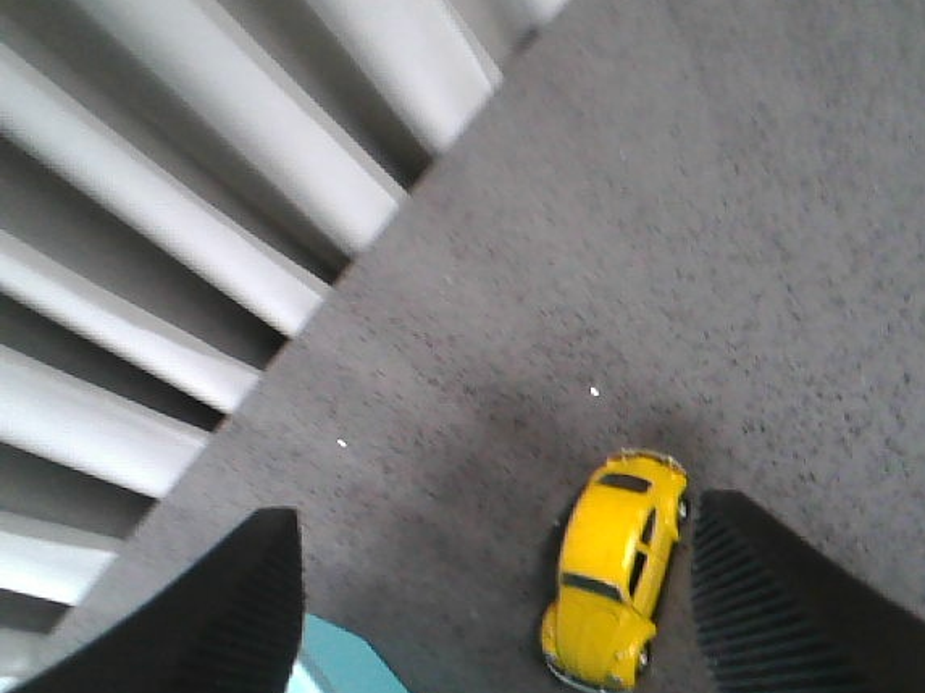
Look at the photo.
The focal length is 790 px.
In real life, the yellow beetle is about 0.119 m long.
The z-distance from the camera to the yellow beetle is 0.373 m.
The estimated width of the yellow beetle is 0.050 m.
